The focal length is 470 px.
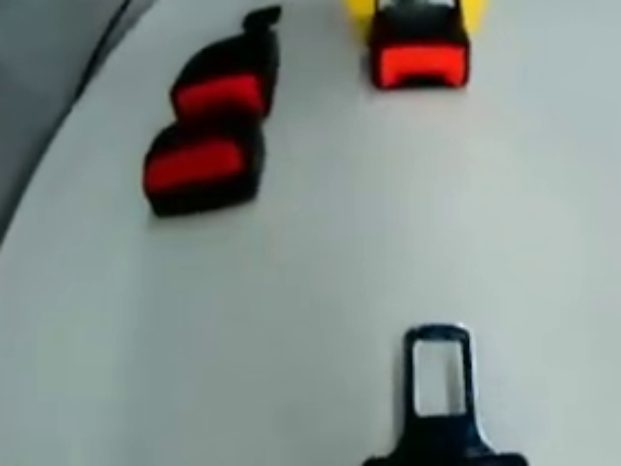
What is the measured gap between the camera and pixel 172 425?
0.15 meters

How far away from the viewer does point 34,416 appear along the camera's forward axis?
0.16 meters

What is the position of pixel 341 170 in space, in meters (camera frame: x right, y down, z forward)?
(0.013, -0.028, 0.204)

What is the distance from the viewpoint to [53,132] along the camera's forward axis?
329 millimetres

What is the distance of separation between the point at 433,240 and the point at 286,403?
8.1 centimetres

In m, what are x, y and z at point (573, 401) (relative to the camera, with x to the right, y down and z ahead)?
(0.083, 0.052, 0.123)

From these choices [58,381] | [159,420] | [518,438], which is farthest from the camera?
[58,381]

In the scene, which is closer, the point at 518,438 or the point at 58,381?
the point at 518,438

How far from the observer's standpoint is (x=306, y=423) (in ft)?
0.46

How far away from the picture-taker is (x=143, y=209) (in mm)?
217

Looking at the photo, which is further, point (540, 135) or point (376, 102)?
point (376, 102)

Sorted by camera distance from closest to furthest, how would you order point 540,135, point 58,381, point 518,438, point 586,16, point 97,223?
1. point 518,438
2. point 58,381
3. point 540,135
4. point 97,223
5. point 586,16

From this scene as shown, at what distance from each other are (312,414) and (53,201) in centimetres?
20.3

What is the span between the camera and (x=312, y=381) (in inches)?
5.78

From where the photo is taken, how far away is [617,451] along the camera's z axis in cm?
10.9

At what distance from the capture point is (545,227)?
166 mm

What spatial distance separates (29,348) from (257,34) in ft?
0.66

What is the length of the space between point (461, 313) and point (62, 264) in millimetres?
188

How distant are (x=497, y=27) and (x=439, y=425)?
0.26m

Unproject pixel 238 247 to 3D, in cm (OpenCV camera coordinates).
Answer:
(-3.0, 0.5, 18.9)

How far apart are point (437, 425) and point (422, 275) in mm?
59

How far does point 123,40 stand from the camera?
37.3cm

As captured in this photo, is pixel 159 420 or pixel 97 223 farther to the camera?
pixel 97 223
